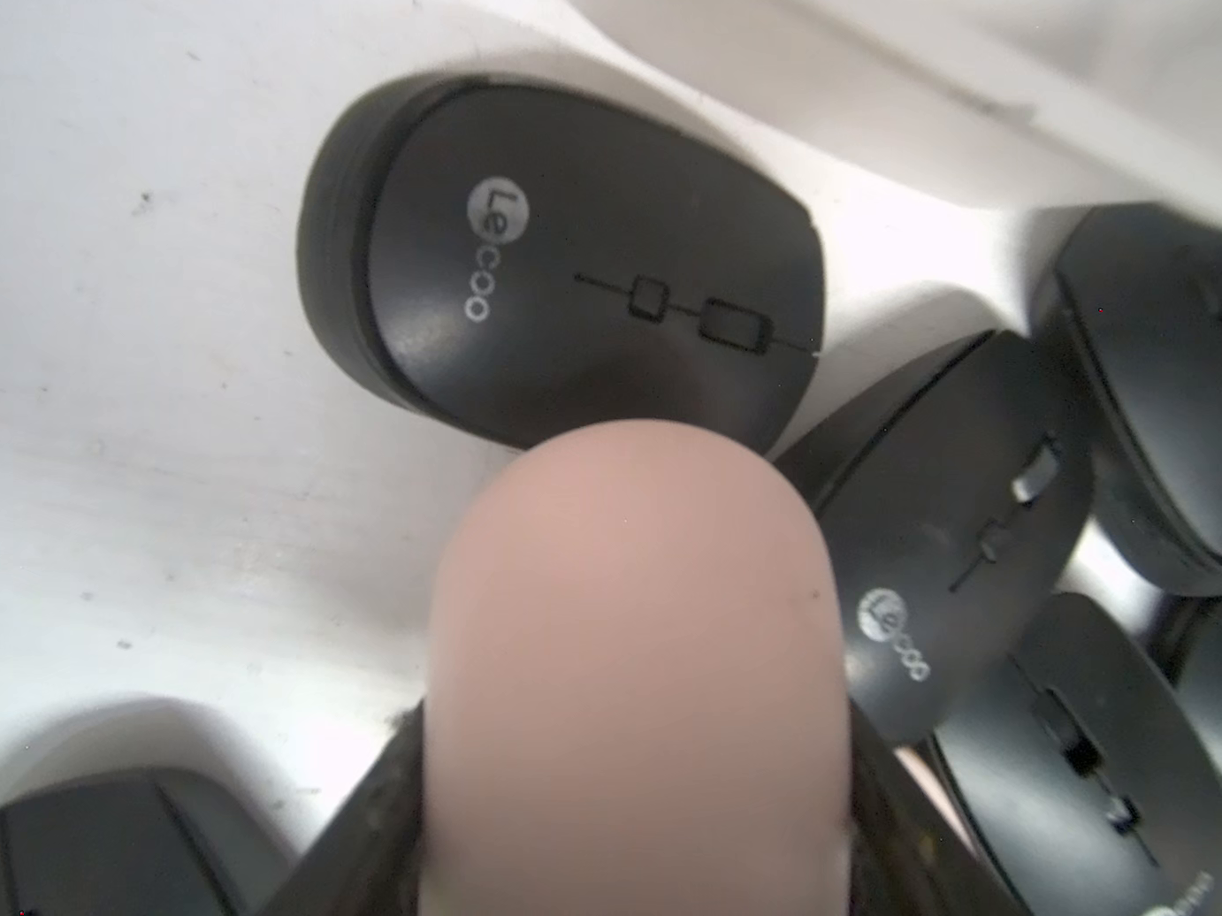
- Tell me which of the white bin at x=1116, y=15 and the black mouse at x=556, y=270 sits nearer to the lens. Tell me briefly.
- It's the black mouse.
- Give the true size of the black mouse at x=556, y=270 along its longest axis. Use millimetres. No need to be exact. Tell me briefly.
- Somewhere around 94 millimetres.
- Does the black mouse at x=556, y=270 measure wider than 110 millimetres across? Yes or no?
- no
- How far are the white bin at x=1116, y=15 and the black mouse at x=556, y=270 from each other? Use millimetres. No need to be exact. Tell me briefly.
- Approximately 140 millimetres.
